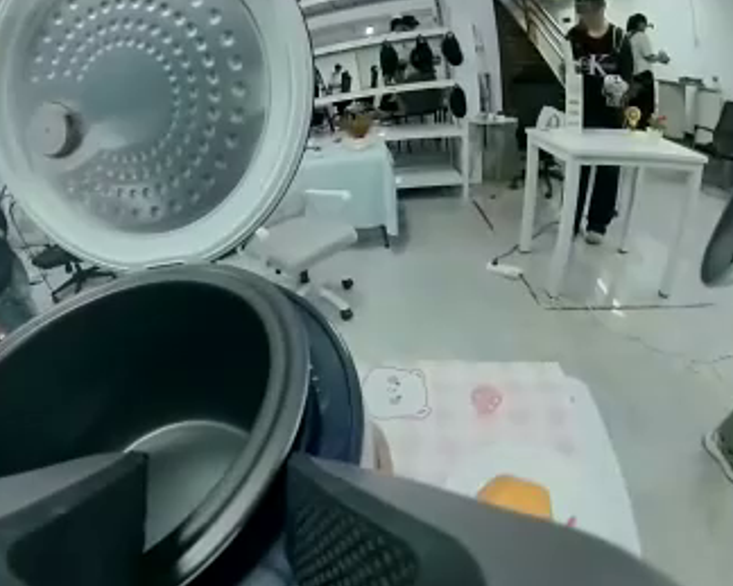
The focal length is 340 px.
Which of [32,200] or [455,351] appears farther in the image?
[455,351]

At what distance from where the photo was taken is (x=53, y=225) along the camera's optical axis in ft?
0.661

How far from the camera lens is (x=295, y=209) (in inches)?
74.94

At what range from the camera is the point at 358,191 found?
7.271 feet

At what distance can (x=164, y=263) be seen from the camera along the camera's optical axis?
0.225 metres

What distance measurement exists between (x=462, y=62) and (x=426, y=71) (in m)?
0.302

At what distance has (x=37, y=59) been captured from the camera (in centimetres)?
14.7

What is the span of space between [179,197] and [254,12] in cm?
13.9

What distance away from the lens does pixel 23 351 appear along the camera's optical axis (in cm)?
12.9

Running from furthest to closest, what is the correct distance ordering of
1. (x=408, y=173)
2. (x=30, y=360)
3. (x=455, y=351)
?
(x=408, y=173) → (x=455, y=351) → (x=30, y=360)

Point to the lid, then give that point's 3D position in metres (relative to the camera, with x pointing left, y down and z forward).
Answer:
(159, 91), at (0.131, -0.145, 0.186)

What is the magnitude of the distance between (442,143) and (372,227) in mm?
1529

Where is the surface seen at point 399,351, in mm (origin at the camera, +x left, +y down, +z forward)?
(-154, 266, 1635)

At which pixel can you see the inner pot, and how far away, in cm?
(114, 376), 16.4 cm

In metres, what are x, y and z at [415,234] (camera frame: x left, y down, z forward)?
(-0.360, -0.421, 2.609)

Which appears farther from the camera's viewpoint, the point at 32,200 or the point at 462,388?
the point at 462,388

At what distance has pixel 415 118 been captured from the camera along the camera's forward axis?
3181 mm

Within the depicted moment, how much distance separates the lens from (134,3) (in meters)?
0.153

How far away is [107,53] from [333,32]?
347.5 centimetres
